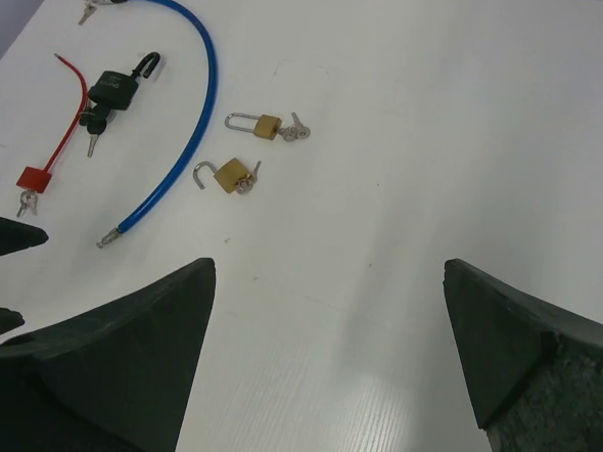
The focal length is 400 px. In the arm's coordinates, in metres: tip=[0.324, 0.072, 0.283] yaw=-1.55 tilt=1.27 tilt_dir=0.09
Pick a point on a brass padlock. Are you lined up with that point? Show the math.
Brass padlock: at (269, 126)
Where the gripper would land if it went straight down: (388, 340)
Gap right in the picture ≈ -0.136 m
Gap up in the picture ≈ 0.260 m
Picture right, in the arm's axes = (cos(yaw), sin(yaw)) = (cos(-1.55), sin(-1.55)) = (0.021, -1.000)
Picture up, in the arm's axes = (-sin(yaw), cos(yaw)) = (1.000, 0.021)
Move = gap right × picture right + gap up × picture up = -0.136 × (0.021, -1.000) + 0.260 × (1.000, 0.021) = (0.257, 0.141) m
New position = tip + move = (0.324, 0.072) + (0.257, 0.141) = (0.581, 0.213) m
Distance to move = √(0.257² + 0.141²) = 0.293 m
Lined up (within 0.02 m)? 0.293 ≥ 0.02, so no
